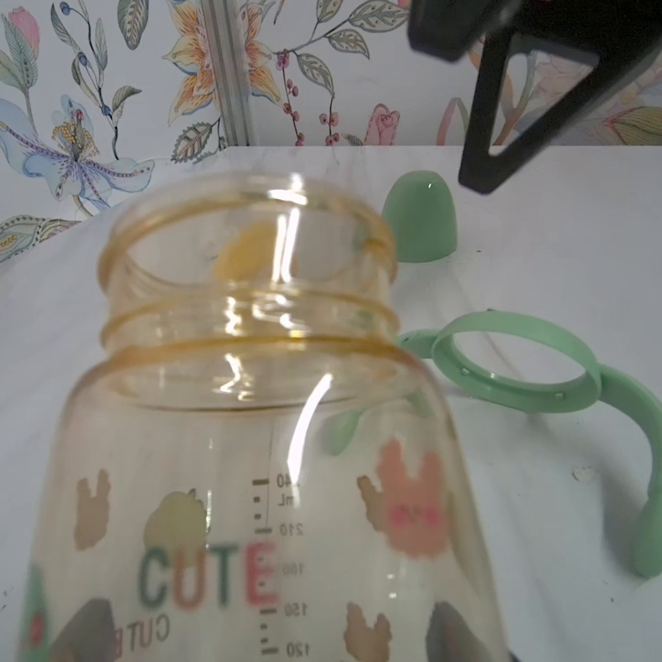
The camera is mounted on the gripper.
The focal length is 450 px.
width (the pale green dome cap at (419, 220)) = 5 centimetres
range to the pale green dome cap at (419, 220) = 32 centimetres
